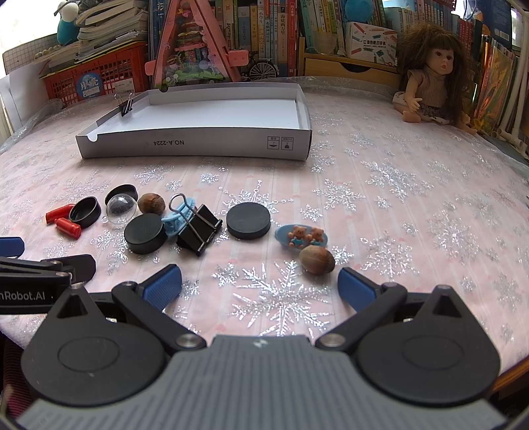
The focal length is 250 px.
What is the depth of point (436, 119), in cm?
39.9
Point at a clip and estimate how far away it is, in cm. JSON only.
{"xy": [199, 230], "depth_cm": 17.0}
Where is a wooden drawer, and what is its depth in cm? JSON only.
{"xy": [314, 67], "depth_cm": 47.8}
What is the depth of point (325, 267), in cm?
15.0
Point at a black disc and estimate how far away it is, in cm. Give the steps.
Position in the image: (247, 220)
Edge pixels: (226, 220), (270, 220)
Size in the image = 270 − 226 = 44 px
Actual size ≈ 3.2 cm
Depth = focal length × actual size ÷ size in the image = 250 × 3.2 ÷ 44 = 18.2 cm
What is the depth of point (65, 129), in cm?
38.3
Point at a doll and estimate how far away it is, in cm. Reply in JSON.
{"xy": [432, 57], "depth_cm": 33.8}
